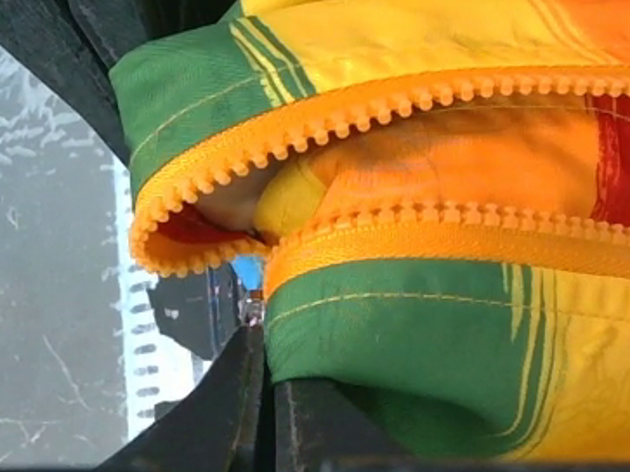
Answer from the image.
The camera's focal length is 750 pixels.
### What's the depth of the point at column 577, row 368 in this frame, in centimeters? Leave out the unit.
11.8

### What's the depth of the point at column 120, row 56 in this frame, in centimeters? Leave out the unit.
14.1

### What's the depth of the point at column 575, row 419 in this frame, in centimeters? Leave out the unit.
12.0

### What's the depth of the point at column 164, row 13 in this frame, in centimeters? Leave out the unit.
14.7

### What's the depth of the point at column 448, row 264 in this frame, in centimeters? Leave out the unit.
11.5

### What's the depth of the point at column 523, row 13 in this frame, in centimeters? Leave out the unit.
13.5

